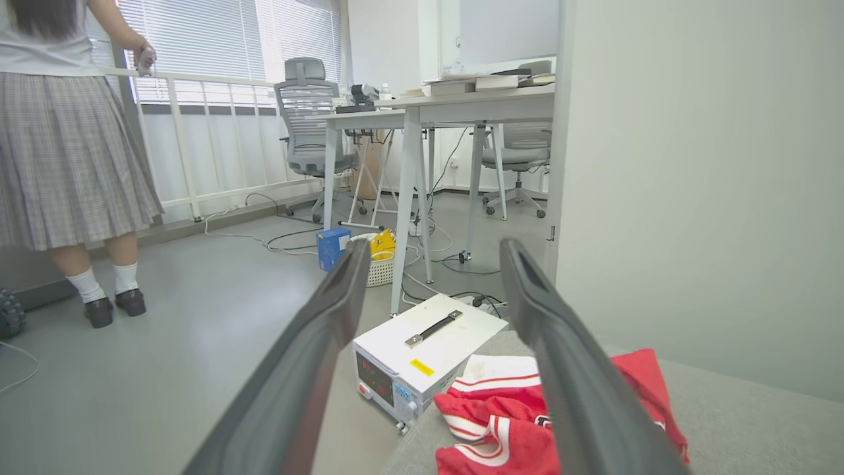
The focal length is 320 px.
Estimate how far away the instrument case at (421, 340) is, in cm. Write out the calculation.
Actual size ≈ 36.6 cm
Edges: (367, 398), (460, 300)
Size in the image = sqrt((460 - 367)^2 + (398 - 300)^2) = 135 px
Depth = focal length * actual size / size in the image = 320 * 36.6 / 135 = 86.8 cm
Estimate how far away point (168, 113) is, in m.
2.123
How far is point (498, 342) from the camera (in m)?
0.520
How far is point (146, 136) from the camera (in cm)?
203.6
